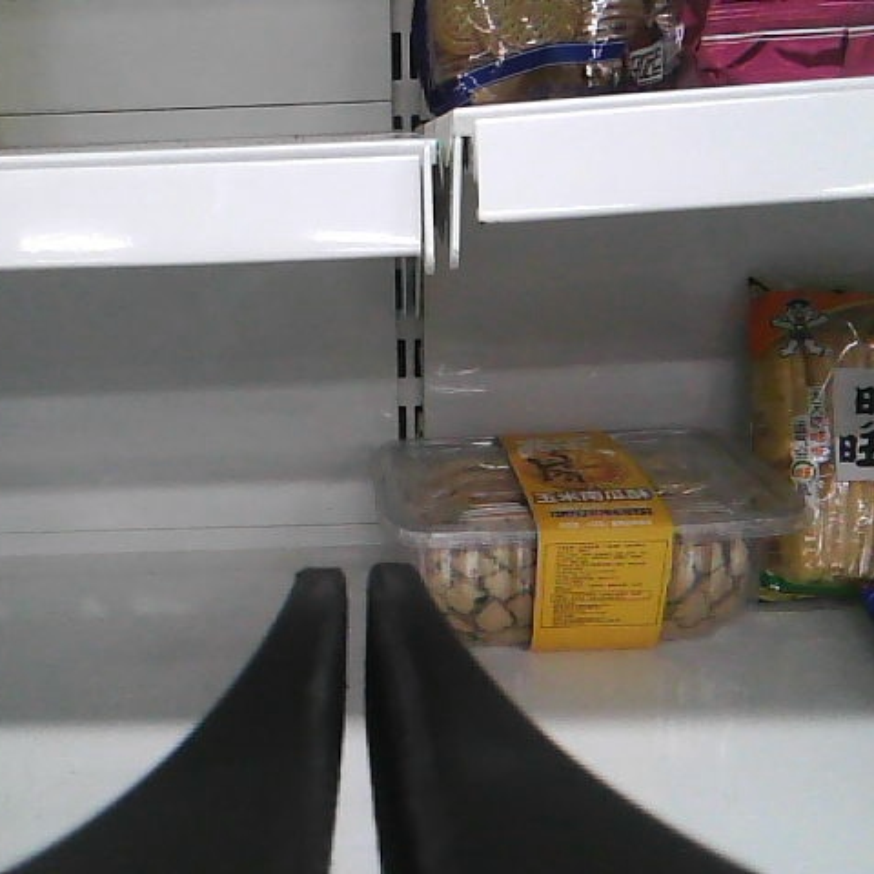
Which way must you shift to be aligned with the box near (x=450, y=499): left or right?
right
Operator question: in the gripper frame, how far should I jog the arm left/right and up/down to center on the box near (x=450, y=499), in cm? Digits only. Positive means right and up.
6.4, -17.2
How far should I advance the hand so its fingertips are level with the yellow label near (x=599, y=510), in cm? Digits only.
34.4
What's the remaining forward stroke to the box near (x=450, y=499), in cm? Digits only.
37.9
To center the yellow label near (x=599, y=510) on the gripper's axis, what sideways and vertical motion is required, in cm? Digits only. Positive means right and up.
14.2, -16.1
